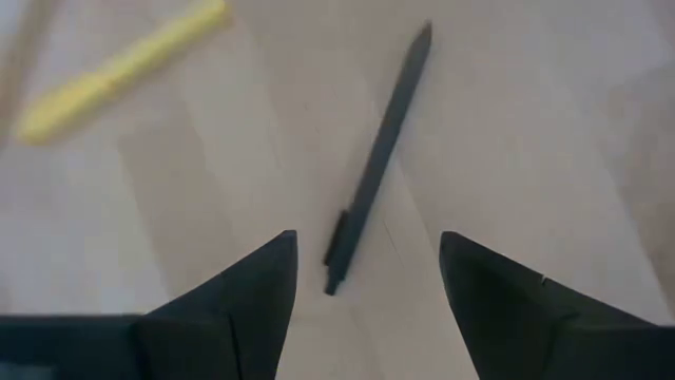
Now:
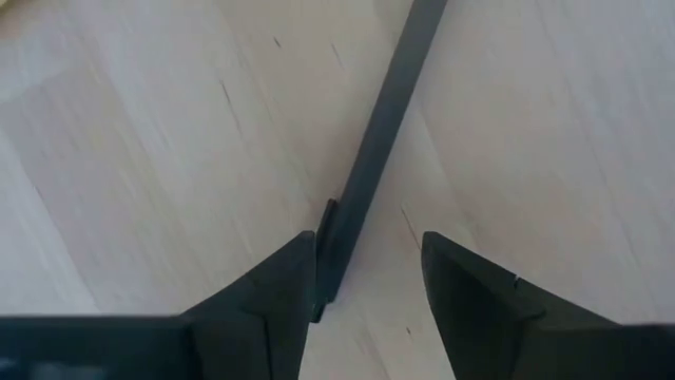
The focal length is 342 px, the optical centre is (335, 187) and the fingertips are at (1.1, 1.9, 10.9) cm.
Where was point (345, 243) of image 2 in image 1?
[351, 240]
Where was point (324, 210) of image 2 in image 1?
[338, 217]
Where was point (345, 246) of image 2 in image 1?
[351, 242]
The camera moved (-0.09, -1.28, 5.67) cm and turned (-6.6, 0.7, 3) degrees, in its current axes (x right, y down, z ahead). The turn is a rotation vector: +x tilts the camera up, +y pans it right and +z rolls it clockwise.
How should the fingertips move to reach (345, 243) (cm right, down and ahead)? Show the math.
In image 1: (351, 240)
Lens distortion: small
Corrected for the turn = (351, 240) rotated by (6.6, -0.7, -3) degrees = (348, 199)
Disparity in y = 199 - 243 = -44 px
Pixels from centre = 199 - 187 = 12 px
Depth = (focal length * move down - pixels from centre * move ahead) / disparity = (342 * (-1.28) - 12 * 5.67) / (-44) = (-437.76 - 68.04) / (-44) = -505.8 / (-44) = 11.5 cm
Right of the camera = (x - centre x) * depth / focal length = (345 - 335) * 11.5 / 342 = 0.3 cm
Down from the camera = (y - centre y) * depth / focal length = (243 - 187) * 11.5 / 342 = 1.9 cm
Offset = (right, down, depth) - fingertips = (0.3, 1.9, 11.5) - (1.1, 1.9, 10.9) = (-0.8, 0.0, 0.6) cm
Between the fingers? maybe
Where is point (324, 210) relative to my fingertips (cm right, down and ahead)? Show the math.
In image 1: (338, 217)
Lens distortion: small
Corrected for the turn = (338, 217) rotated by (6.6, -0.7, -3) degrees = (334, 177)
Disparity in y = 177 - 210 = -33 px
Pixels from centre = 177 - 187 = -10 px
Depth = (focal length * move down - pixels from centre * move ahead) / disparity = (342 * (-1.28) - (-10) * 5.67) / (-33) = (-437.76 - (-56.7)) / (-33) = -381.06 / (-33) = 11.5 cm
Right of the camera = (x - centre x) * depth / focal length = (324 - 335) * 11.5 / 342 = -0.4 cm
Down from the camera = (y - centre y) * depth / focal length = (210 - 187) * 11.5 / 342 = 0.8 cm
Offset = (right, down, depth) - fingertips = (-0.4, 0.8, 11.5) - (1.1, 1.9, 10.9) = (-1.5, -1.1, 0.6) cm
Between the fingers? maybe
